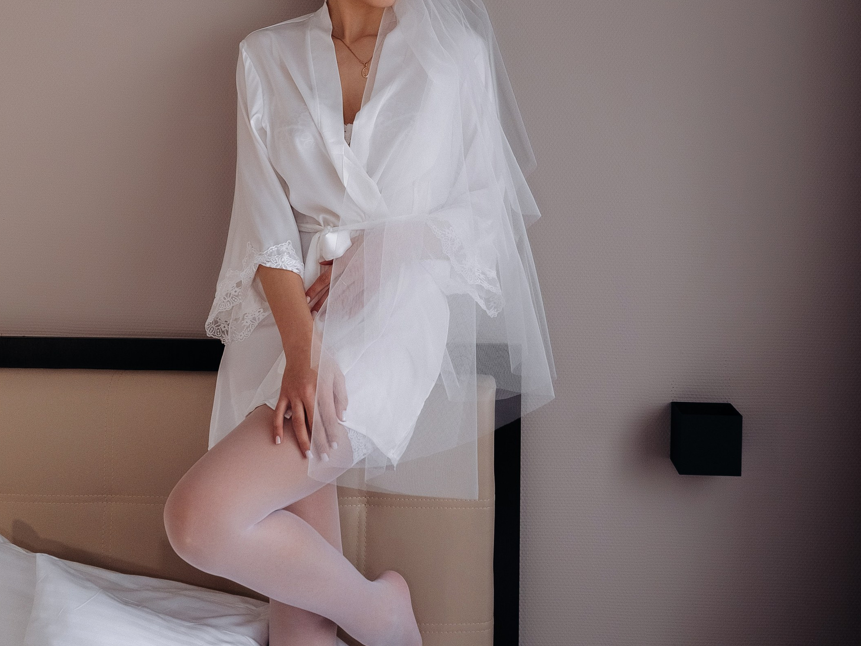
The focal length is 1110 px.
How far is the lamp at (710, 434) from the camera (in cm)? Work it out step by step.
Edges: (705, 402), (705, 475)
Physical size ≈ 12.3 cm
Size in pixels = 475 - 402 = 73 px
Distance from the camera = focal length × physical size / size in pixels = 1110 × 12.3 / 73 = 187.0 cm
